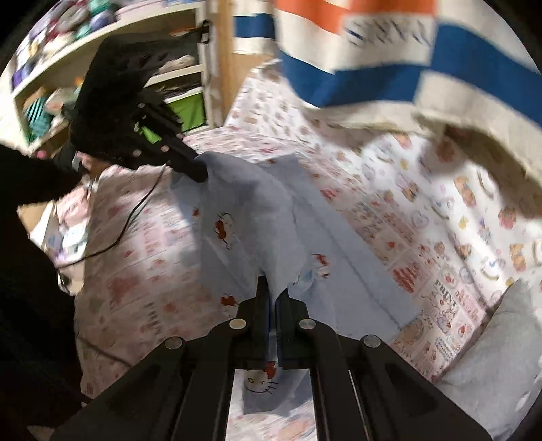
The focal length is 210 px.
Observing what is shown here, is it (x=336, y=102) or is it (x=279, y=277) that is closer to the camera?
(x=279, y=277)

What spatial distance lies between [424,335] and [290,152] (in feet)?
1.265

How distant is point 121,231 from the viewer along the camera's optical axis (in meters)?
0.268

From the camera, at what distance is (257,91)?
542mm

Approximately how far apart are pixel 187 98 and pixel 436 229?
133.3 centimetres

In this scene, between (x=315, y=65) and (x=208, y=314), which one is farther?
(x=315, y=65)

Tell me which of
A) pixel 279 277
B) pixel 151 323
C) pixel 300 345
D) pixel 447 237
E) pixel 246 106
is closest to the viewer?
pixel 300 345

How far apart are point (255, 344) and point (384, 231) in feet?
0.869

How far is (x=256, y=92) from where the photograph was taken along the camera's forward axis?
553 mm

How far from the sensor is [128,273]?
22.1 centimetres

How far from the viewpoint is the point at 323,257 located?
9.53 inches

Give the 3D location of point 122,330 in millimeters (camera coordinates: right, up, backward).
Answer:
(-174, -117, -175)

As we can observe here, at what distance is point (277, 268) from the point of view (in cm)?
11.6

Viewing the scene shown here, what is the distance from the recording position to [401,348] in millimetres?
166

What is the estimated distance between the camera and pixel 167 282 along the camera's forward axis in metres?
0.217

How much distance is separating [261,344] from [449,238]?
31.3 centimetres

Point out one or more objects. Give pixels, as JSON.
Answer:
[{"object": "black cable", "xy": [130, 215]}, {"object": "folded grey garment", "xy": [501, 339]}]

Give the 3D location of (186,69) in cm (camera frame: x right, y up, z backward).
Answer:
(-48.4, 91.7, -84.7)
